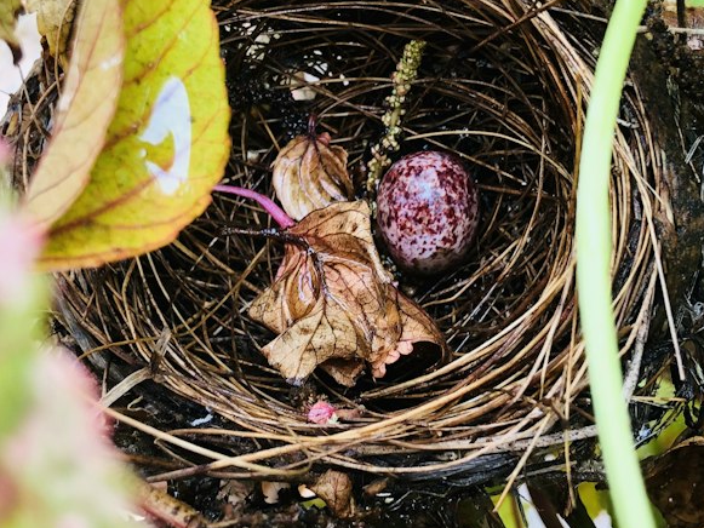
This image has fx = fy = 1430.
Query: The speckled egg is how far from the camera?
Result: 9.3 in
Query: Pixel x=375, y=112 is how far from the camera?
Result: 9.8 in
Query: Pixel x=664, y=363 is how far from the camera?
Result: 7.5 in
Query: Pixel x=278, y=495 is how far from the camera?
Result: 7.4 in
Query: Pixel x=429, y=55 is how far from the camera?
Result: 9.4 in
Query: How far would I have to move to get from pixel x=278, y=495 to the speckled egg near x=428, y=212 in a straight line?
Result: 2.5 in
